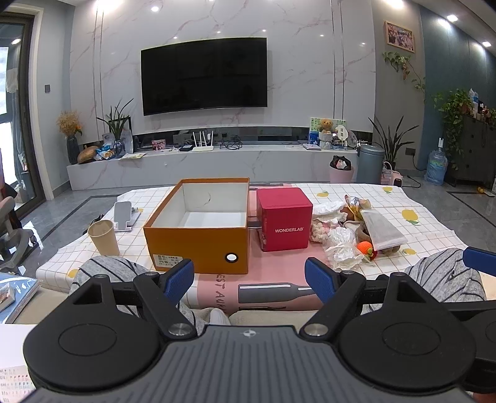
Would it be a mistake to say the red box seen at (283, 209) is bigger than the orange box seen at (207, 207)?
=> yes
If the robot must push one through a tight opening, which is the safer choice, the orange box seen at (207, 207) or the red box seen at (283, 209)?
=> the red box
